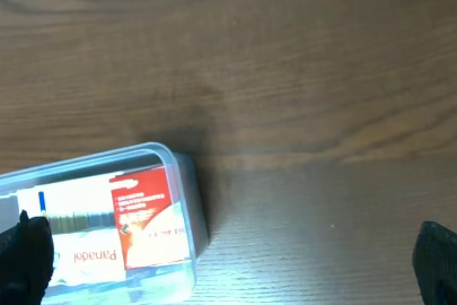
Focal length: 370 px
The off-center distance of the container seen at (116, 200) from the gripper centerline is eleven centimetres left.
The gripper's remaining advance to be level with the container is twenty-one centimetres.
